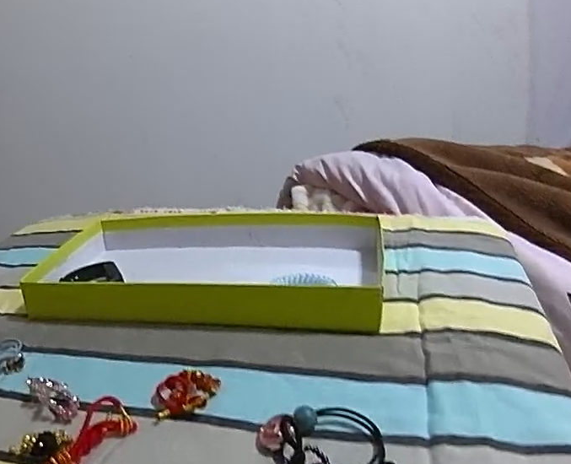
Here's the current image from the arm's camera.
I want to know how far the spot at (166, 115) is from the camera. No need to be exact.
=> 142 centimetres
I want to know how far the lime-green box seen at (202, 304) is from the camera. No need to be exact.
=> 35 centimetres
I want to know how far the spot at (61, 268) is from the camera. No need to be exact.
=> 44 centimetres
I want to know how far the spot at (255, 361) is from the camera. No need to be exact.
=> 31 centimetres
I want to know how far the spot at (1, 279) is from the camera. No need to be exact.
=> 47 centimetres
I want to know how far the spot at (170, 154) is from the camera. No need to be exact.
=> 145 centimetres
